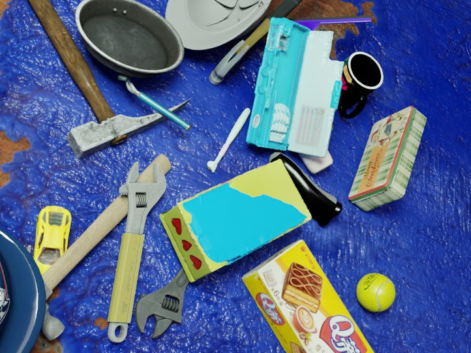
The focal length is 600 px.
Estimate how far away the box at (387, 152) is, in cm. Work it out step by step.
Opposite edges: (406, 107), (370, 209)
True size across the view ≈ 20.7 cm
Size in the image = √((406 - 370)² + (209 - 107)²) = 108 px
Depth = focal length × true size / size in the image = 600 × 20.7 / 108 = 115.0 cm
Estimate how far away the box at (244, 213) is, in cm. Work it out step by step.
Opposite edges: (174, 248), (296, 188)
True size across the view ≈ 22.0 cm
Size in the image = √((296 - 174)² + (248 - 188)²) = 136 px
Depth = focal length × true size / size in the image = 600 × 22.0 / 136 = 97.1 cm
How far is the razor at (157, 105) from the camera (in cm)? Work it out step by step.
Opposite edges: (118, 76), (188, 130)
True size across the view ≈ 14.5 cm
Size in the image = √((188 - 118)² + (130 - 76)²) = 88 px
Depth = focal length × true size / size in the image = 600 × 14.5 / 88 = 98.9 cm
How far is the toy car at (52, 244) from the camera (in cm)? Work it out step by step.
Opposite edges: (53, 205), (42, 274)
True size across the view ≈ 10.0 cm
Size in the image = √((53 - 42)² + (274 - 205)²) = 70 px
Depth = focal length × true size / size in the image = 600 × 10.0 / 70 = 85.7 cm
